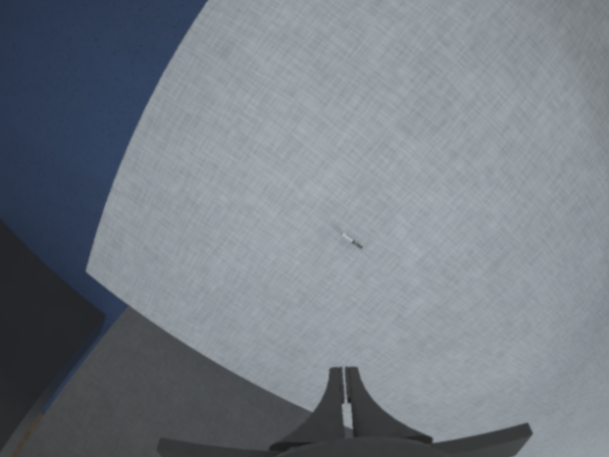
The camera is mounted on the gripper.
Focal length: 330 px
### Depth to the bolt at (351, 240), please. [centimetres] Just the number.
22.8

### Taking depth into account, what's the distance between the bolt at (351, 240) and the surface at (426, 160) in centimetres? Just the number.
7.5

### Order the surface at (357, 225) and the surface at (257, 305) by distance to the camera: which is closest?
surface at (357, 225)

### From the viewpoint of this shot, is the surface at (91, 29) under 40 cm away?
Nope

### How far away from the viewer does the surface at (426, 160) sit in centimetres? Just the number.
20.3

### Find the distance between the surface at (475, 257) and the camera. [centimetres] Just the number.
22.7

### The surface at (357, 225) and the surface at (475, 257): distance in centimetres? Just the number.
9.5

